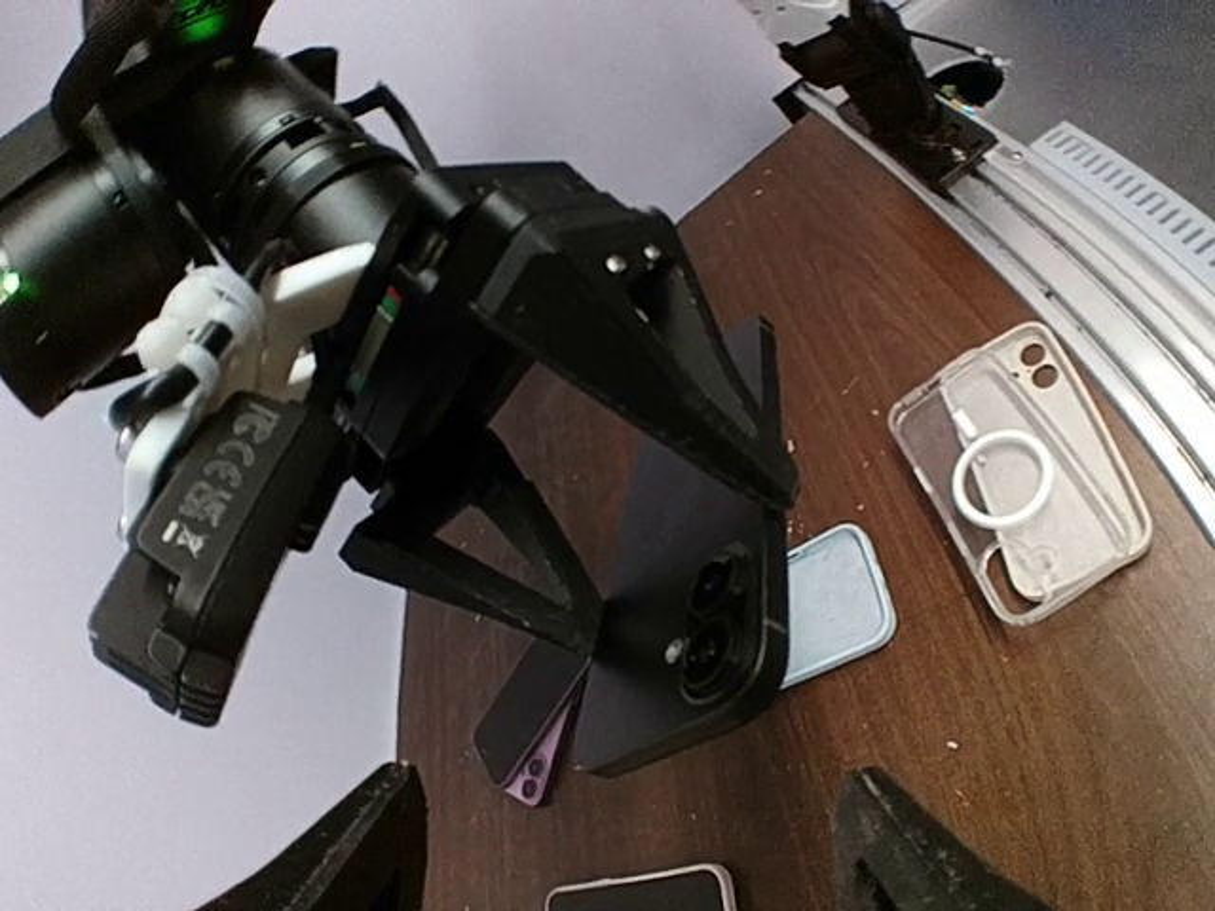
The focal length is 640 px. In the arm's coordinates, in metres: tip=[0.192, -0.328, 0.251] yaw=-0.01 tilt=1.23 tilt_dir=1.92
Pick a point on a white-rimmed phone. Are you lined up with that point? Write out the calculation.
White-rimmed phone: at (703, 887)
Where the gripper would land if lowered straight down: (1005, 819)
Gap right in the picture ≈ -0.169 m
Gap up in the picture ≈ -0.011 m
Picture right, in the arm's axes = (cos(yaw), sin(yaw)) = (cos(-0.01), sin(-0.01)) = (1.000, -0.010)
Picture up, in the arm's axes = (-sin(yaw), cos(yaw)) = (0.010, 1.000)
Move = gap right × picture right + gap up × picture up = -0.169 × (1.000, -0.010) + (-0.011) × (0.010, 1.000) = (-0.169, -0.009) m
Target = tip + move = (0.192, -0.328) + (-0.169, -0.009) = (0.023, -0.337) m
Distance to move = √((-0.169)² + (-0.009)²) = 0.169 m
Lined up (within 0.02 m)? 0.169 ≥ 0.02, so no
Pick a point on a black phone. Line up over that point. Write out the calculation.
Black phone: at (545, 678)
Where the gripper would land if lowered straight down: (1005, 819)
Gap right in the picture ≈ -0.304 m
Gap up in the picture ≈ 0.149 m
Picture right, in the arm's axes = (cos(yaw), sin(yaw)) = (cos(-0.01), sin(-0.01)) = (1.000, -0.010)
Picture up, in the arm's axes = (-sin(yaw), cos(yaw)) = (0.010, 1.000)
Move = gap right × picture right + gap up × picture up = -0.304 × (1.000, -0.010) + 0.149 × (0.010, 1.000) = (-0.303, 0.152) m
Target = tip + move = (0.192, -0.328) + (-0.303, 0.152) = (-0.111, -0.176) m
Distance to move = √((-0.303)² + 0.152²) = 0.339 m
Lined up before the move (within 0.02 m)? 0.339 ≥ 0.02, so no
